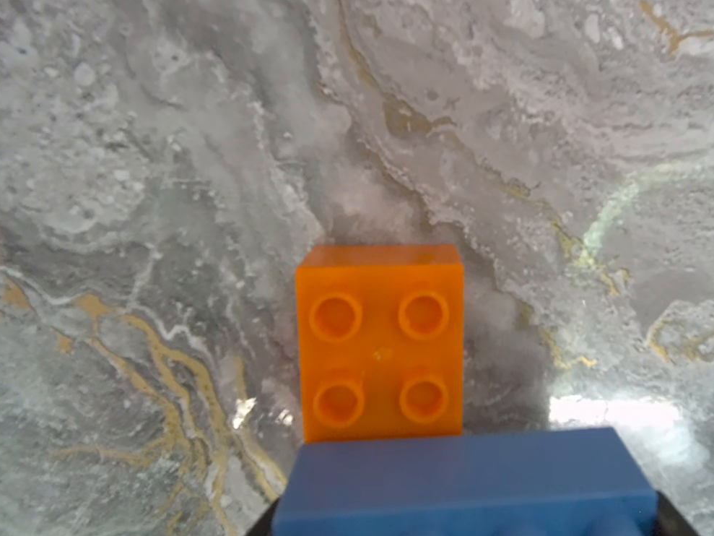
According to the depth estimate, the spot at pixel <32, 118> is 11.4cm from the camera.
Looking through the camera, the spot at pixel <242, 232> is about 11.5cm away.
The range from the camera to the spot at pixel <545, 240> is 10.7cm.
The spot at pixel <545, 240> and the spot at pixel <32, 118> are 10.9cm apart.
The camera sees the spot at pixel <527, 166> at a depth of 10.4cm.
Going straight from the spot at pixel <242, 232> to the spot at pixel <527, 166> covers 6.4cm.
